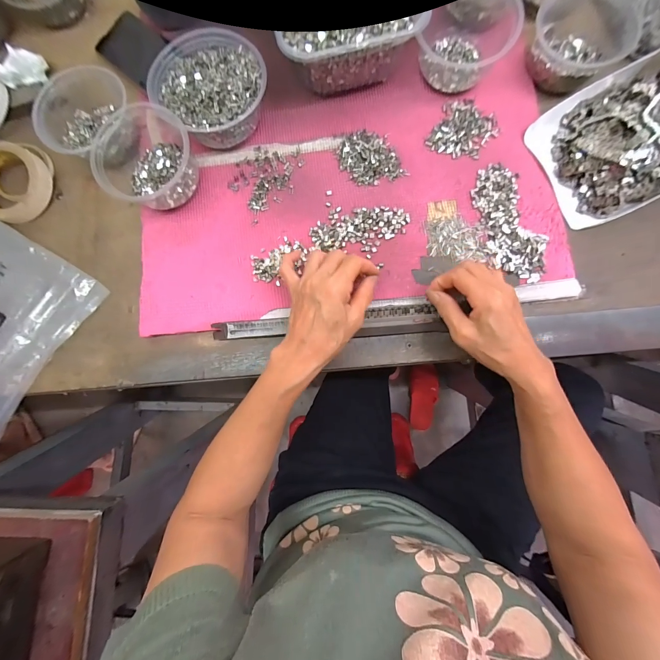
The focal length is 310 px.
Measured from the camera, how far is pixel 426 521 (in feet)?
1.290

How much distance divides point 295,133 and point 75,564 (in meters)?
0.624

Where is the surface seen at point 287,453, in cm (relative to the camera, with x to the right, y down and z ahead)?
(-7.8, 22.4, 55.7)

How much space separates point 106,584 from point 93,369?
301 mm

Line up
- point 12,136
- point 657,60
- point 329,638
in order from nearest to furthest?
1. point 329,638
2. point 657,60
3. point 12,136

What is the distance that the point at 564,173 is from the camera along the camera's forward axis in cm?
37.4

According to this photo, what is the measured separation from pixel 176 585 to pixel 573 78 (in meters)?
0.669

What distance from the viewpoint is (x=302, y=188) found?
15.51 inches

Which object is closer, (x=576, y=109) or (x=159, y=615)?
(x=159, y=615)

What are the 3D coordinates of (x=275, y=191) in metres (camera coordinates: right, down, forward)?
(-0.070, -0.178, 0.393)

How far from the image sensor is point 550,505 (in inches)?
12.15

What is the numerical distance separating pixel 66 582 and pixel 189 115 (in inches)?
23.18

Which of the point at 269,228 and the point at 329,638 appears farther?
the point at 269,228

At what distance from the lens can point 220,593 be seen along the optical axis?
0.764ft

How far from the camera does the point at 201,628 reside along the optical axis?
203 millimetres

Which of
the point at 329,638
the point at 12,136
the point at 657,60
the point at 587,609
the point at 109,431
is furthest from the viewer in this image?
the point at 109,431

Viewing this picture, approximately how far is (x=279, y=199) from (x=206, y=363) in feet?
0.745

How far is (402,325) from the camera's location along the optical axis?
358 millimetres

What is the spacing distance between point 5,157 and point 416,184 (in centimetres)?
55.5

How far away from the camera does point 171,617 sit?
0.212m

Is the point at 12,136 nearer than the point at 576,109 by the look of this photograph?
No

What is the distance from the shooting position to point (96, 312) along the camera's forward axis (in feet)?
1.275

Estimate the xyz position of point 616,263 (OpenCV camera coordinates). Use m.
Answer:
(0.344, -0.080, 0.368)
